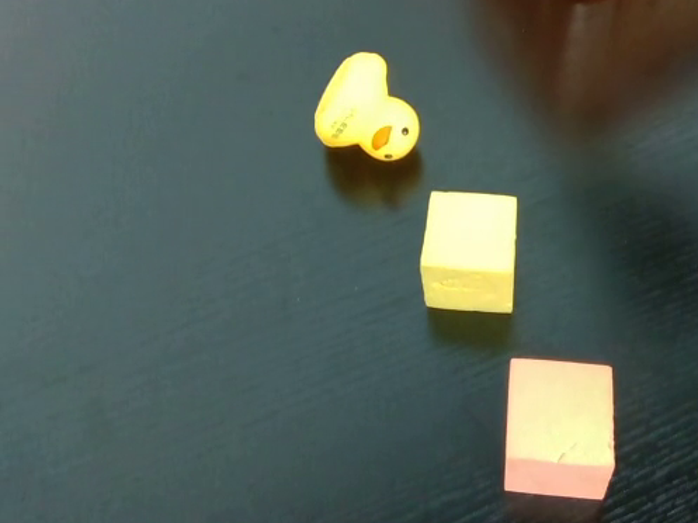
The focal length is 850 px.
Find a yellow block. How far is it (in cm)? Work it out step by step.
Position in the image: (468, 252)
Endpoints: (465, 311), (471, 192)
Size in pixels = sqrt((471 - 465)^2 + (311 - 192)^2) = 119 px
Physical size: about 5.2 cm
Distance from the camera = focal length * physical size / size in pixels = 850 * 5.2 / 119 = 37.1 cm
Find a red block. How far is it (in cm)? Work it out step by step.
Position in the image: (562, 429)
Endpoints: (557, 495), (564, 361)
Size in pixels = sqrt((564 - 557)^2 + (495 - 361)^2) = 134 px
Physical size: about 4.9 cm
Distance from the camera = focal length * physical size / size in pixels = 850 * 4.9 / 134 = 31.1 cm
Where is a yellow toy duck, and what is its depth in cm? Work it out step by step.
Position in the image: (367, 108)
Endpoints: (323, 93), (418, 117)
Size in pixels = sqrt((418 - 323)^2 + (117 - 93)^2) = 98 px
Physical size: about 4.7 cm
Distance from the camera = focal length * physical size / size in pixels = 850 * 4.7 / 98 = 40.8 cm
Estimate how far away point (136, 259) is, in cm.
39.4
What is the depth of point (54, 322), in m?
0.38
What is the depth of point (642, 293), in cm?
37.2
